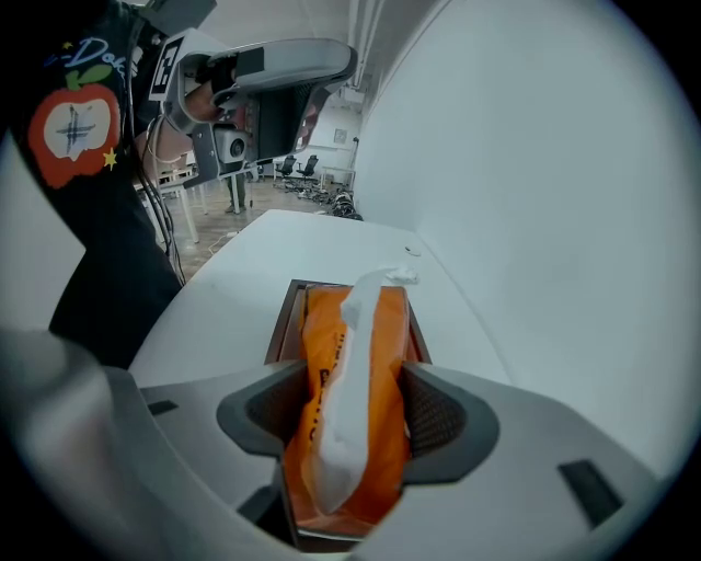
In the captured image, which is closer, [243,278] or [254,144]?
[254,144]

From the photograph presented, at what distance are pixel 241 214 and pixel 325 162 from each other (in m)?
3.299

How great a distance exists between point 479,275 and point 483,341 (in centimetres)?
16.3

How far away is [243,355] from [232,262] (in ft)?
0.751

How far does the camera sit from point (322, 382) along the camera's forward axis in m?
0.083

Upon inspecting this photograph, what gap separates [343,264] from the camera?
382 millimetres

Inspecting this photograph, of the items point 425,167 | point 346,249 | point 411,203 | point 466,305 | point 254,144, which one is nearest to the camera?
point 254,144

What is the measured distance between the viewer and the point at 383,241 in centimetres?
53.2

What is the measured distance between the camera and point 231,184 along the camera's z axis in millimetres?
2499

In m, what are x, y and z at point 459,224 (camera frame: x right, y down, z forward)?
(0.317, -0.160, 0.427)

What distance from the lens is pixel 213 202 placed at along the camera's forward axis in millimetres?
3032

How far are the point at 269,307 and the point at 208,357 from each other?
115mm

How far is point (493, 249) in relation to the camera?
30.7cm

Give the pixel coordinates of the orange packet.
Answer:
[378, 330]

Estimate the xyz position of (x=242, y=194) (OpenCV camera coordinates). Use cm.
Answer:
(-220.6, -168.1, 275.1)

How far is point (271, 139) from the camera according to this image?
0.395 feet

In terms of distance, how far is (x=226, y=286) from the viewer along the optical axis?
258 mm

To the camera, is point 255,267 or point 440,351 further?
point 255,267
